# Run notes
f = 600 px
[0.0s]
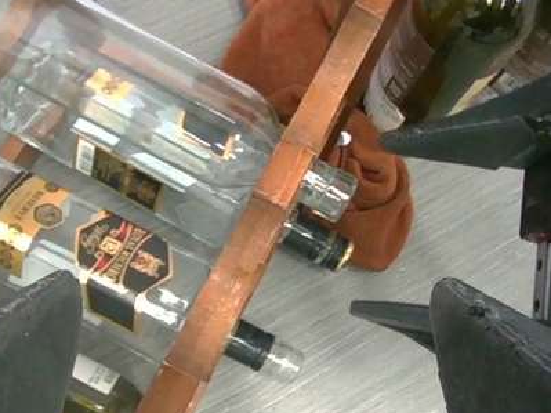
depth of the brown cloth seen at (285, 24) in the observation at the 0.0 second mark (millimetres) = 496
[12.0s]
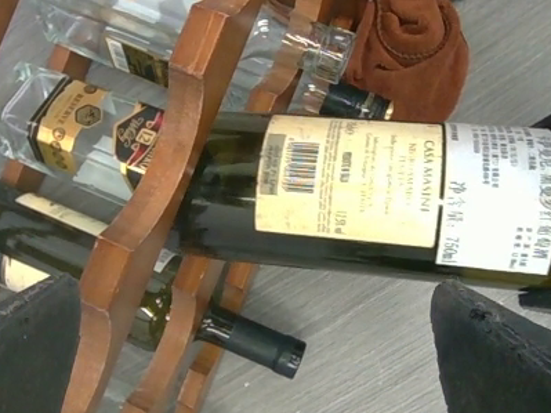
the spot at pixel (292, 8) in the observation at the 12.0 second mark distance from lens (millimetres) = 346
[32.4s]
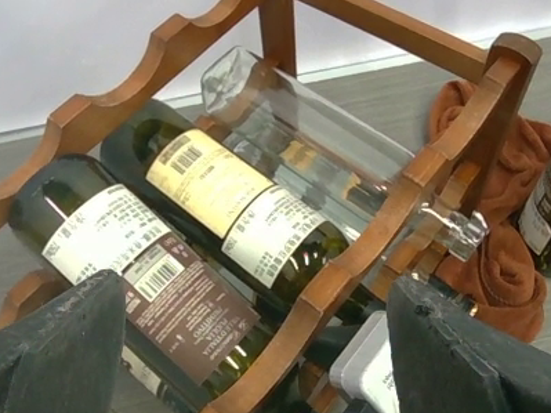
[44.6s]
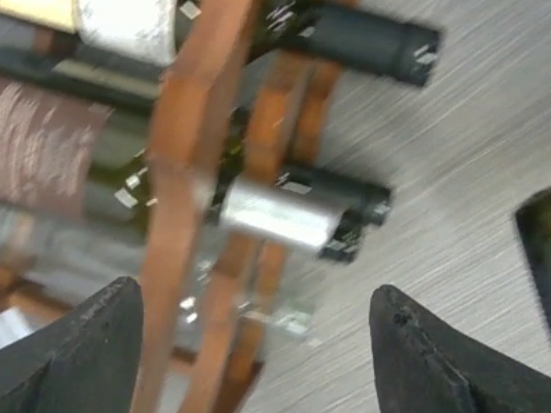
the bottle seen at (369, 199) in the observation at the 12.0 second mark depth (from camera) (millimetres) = 253
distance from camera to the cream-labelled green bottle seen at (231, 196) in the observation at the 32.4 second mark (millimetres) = 422
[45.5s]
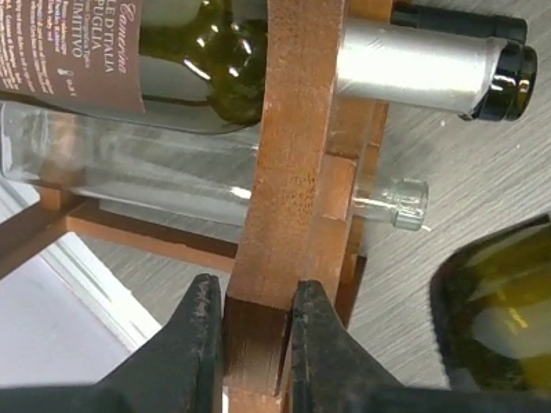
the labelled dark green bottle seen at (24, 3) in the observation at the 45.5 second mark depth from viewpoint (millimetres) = 193
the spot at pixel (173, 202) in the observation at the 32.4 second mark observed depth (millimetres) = 437
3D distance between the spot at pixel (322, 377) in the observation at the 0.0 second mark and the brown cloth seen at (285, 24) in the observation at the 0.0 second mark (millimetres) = 288
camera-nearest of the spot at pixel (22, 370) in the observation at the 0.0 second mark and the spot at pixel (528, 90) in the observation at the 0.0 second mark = spot at pixel (22, 370) in the observation at the 0.0 second mark
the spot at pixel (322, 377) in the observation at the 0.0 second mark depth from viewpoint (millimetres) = 465
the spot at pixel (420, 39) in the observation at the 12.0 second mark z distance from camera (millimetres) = 436
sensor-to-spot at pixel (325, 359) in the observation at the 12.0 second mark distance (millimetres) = 465
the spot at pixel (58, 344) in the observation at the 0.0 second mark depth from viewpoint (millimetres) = 131
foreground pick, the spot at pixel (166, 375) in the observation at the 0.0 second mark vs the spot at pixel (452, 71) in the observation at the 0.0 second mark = spot at pixel (166, 375) in the observation at the 0.0 second mark
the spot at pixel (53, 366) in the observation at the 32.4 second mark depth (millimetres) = 99
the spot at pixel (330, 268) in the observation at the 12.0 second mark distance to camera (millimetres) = 276
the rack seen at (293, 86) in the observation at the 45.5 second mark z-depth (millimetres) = 114
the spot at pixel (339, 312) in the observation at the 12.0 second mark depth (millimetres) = 466
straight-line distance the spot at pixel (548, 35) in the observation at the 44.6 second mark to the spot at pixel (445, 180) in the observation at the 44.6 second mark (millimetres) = 114
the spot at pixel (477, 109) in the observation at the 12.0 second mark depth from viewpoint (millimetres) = 461
